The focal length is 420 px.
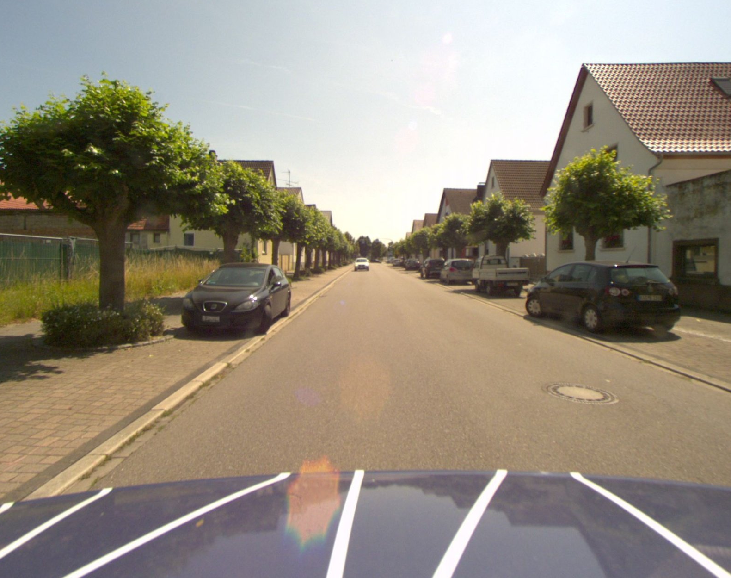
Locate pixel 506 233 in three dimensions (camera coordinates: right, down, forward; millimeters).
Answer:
(6978, -2816, 20848)

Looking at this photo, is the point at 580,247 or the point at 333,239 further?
the point at 333,239

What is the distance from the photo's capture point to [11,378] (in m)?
5.84

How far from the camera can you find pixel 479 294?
1974cm

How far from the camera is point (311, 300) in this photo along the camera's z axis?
17.0 meters

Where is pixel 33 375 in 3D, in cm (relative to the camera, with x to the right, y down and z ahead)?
(-473, 121, 602)

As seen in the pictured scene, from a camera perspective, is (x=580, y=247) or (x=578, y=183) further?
(x=580, y=247)

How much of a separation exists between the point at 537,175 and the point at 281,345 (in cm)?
2983

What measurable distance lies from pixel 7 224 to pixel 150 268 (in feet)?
79.2

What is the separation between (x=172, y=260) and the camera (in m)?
17.2

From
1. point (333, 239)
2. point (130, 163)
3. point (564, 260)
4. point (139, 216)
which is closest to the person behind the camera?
point (130, 163)

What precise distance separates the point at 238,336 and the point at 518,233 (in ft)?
53.3

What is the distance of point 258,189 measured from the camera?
13.6 m

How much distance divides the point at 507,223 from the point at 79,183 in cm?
1811

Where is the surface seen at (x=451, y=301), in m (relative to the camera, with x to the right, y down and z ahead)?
(3.31, 0.46, 16.36)

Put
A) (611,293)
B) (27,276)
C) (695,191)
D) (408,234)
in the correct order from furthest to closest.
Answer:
1. (408,234)
2. (695,191)
3. (27,276)
4. (611,293)

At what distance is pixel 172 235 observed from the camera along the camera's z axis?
30.6 metres

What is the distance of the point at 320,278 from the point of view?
32.0m

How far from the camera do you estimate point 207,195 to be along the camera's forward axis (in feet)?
27.3

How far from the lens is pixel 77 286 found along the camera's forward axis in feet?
42.3

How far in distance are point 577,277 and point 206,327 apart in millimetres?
8383

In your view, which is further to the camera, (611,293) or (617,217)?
(617,217)

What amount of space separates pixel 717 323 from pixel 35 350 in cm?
1500
